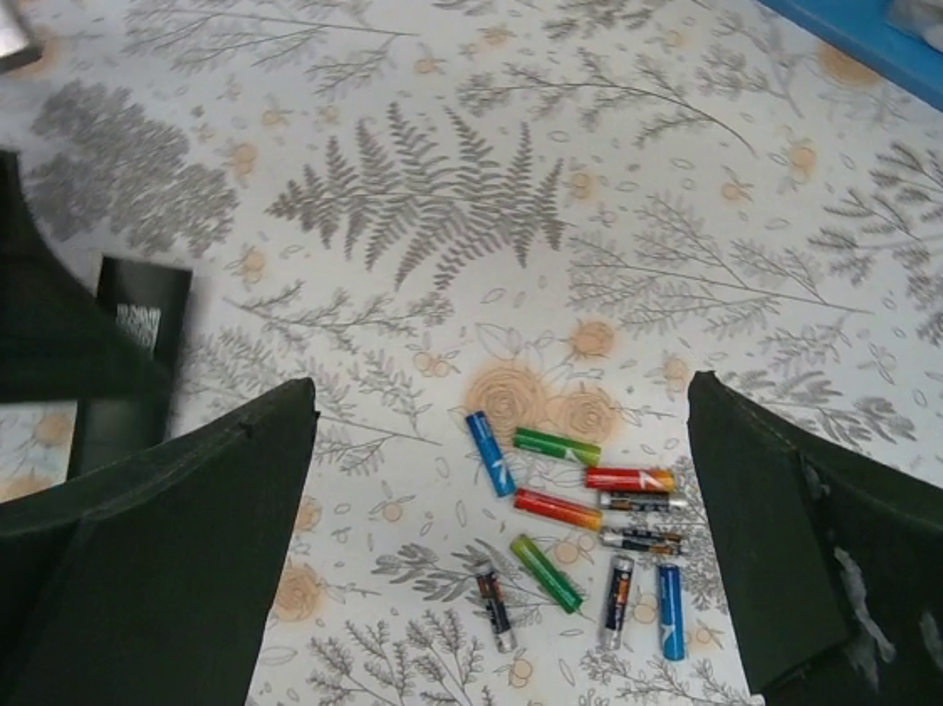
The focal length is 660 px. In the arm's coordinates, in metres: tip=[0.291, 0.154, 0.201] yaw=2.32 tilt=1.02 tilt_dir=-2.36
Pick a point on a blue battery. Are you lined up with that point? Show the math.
Blue battery: at (479, 425)
Spot straight below the gripper: (523, 401)
Gap right in the image: about -0.022 m
Gap up in the image: about -0.012 m
Image right, in the arm's axes = (cos(yaw), sin(yaw)) = (cos(2.32), sin(2.32)) = (-0.681, 0.732)
Image up, in the arm's axes = (-sin(yaw), cos(yaw)) = (-0.732, -0.681)
Move = gap right * image right + gap up * image up = -0.022 * (-0.681, 0.732) + (-0.012) * (-0.732, -0.681) = (0.024, -0.008) m
New position = tip + move = (0.291, 0.154) + (0.024, -0.008) = (0.315, 0.146) m
Length of the move = sqrt(0.024^2 + (-0.008)^2) = 0.025 m
Lined up (within 0.02 m)? 0.025 >= 0.02, so no
